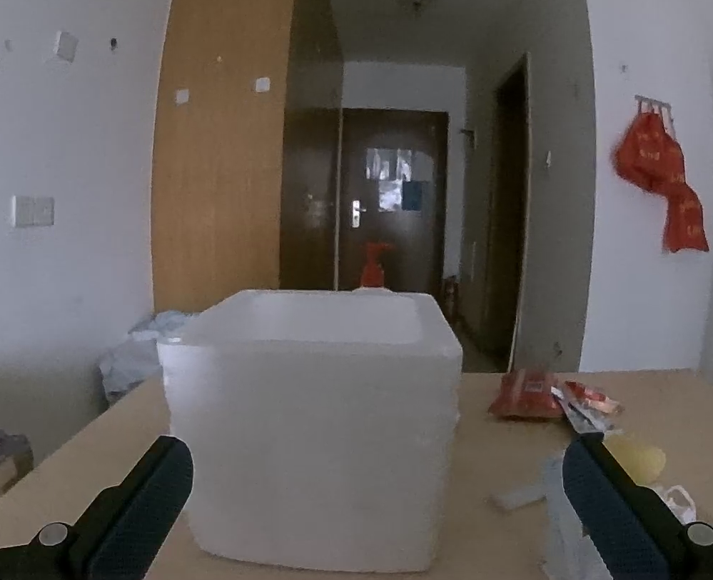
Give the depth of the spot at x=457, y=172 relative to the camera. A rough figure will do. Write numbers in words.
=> three hundred ninety-nine centimetres
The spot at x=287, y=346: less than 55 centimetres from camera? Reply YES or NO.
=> YES
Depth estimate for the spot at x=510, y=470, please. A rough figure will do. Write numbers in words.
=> thirty-seven centimetres
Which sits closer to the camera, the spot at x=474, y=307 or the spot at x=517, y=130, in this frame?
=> the spot at x=517, y=130
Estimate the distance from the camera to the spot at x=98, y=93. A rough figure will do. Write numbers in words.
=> one hundred twenty-two centimetres
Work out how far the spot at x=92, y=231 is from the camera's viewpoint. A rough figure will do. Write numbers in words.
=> one hundred twenty-nine centimetres
